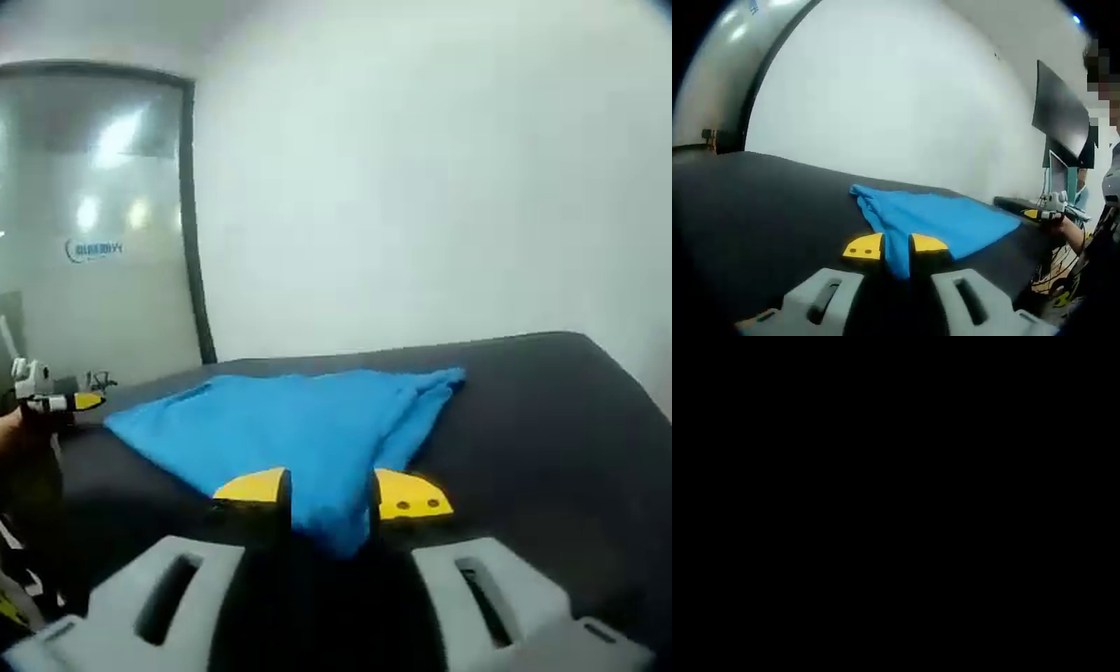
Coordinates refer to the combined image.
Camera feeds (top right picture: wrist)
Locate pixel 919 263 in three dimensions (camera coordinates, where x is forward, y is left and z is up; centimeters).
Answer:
(6.8, -1.1, -5.2)

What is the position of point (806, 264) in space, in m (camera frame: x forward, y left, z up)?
(0.096, 0.085, -0.089)

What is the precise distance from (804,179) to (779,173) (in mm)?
84

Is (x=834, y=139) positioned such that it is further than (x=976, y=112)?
No

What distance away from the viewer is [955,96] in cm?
85.2

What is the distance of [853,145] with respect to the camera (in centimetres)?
66.2

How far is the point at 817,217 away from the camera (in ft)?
0.626

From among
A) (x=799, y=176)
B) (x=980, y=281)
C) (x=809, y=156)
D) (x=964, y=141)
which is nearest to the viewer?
(x=980, y=281)

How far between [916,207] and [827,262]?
0.236m

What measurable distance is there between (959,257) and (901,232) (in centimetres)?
9.2

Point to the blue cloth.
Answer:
(934, 220)

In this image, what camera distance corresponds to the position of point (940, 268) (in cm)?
6.1

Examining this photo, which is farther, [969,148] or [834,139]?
[969,148]

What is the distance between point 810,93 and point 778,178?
0.459 metres

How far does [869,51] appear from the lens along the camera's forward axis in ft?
1.963

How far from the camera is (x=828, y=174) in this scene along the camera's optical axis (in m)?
0.519

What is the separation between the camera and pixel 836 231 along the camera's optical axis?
173mm

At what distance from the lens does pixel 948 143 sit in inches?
34.50

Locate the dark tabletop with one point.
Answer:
(763, 203)
